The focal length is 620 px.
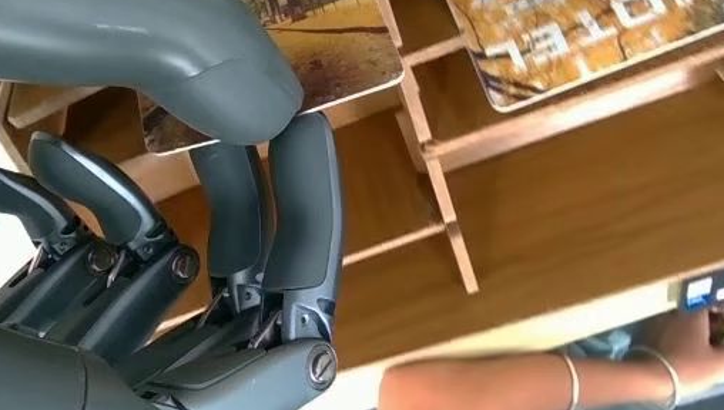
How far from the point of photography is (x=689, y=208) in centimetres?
19.2

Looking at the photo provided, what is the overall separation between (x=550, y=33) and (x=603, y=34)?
0.035ft

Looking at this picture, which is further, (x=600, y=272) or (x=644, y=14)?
(x=600, y=272)

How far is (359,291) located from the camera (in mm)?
211

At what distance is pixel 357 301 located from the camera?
0.686ft

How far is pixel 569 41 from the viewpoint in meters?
0.144

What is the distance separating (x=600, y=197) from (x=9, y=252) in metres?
0.264

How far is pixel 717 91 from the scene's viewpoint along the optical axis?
209 mm

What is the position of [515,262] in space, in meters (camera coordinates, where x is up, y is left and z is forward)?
(-0.018, -0.047, 0.199)

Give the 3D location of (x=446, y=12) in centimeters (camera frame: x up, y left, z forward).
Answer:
(4.7, -2.0, 15.6)

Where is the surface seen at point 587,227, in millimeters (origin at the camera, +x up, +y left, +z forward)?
(-7, -68, 198)

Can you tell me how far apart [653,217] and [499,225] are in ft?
0.142

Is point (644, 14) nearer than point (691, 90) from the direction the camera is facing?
Yes

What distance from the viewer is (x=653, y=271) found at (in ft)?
0.607

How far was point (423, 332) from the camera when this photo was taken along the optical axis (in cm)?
19.7

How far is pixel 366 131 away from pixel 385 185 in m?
0.025

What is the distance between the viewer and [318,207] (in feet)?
0.464

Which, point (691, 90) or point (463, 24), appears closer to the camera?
point (463, 24)

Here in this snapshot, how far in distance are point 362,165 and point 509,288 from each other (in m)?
0.060

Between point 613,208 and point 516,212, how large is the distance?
0.028 metres

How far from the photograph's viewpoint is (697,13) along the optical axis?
0.139m
